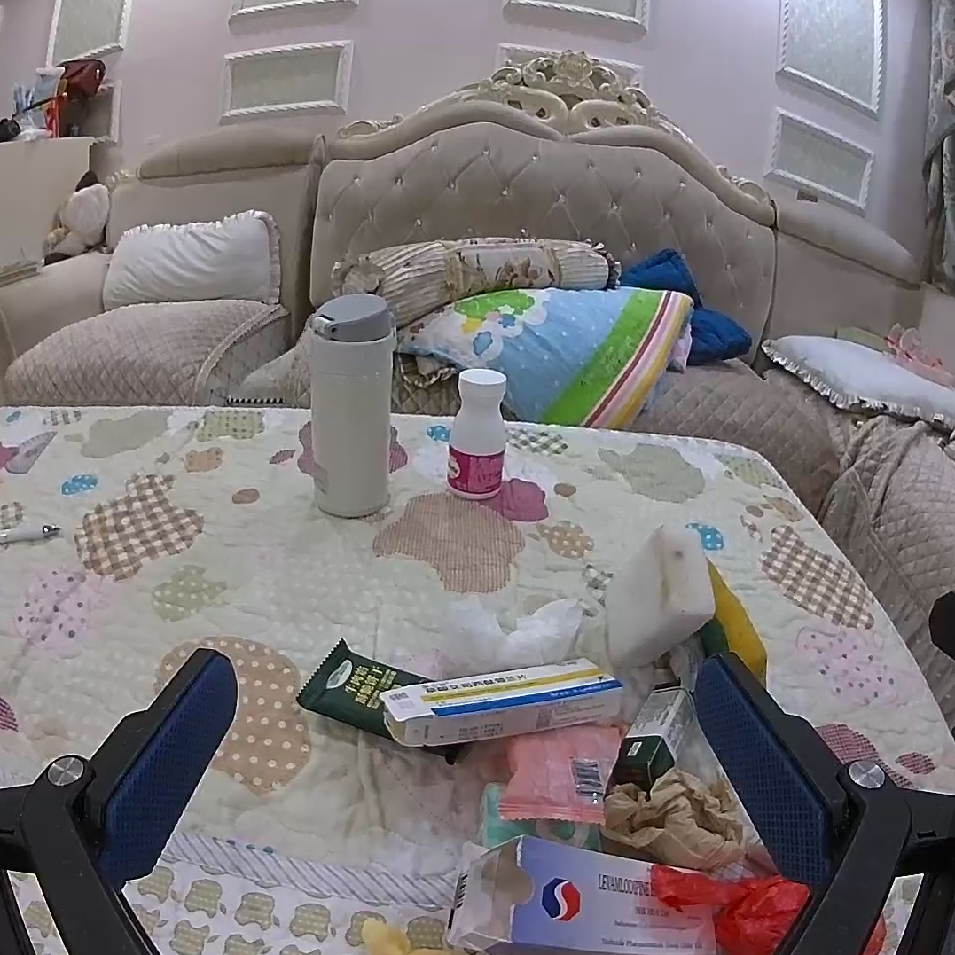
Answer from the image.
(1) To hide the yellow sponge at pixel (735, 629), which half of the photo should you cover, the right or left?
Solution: right
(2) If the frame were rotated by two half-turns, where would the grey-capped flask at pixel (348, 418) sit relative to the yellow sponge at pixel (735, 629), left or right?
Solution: left
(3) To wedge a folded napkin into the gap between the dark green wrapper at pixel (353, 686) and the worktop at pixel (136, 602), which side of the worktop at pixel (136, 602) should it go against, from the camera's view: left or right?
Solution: right
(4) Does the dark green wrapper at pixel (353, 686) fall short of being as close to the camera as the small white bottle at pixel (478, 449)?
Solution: no
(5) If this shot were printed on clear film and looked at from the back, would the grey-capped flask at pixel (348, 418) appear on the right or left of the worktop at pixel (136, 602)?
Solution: left
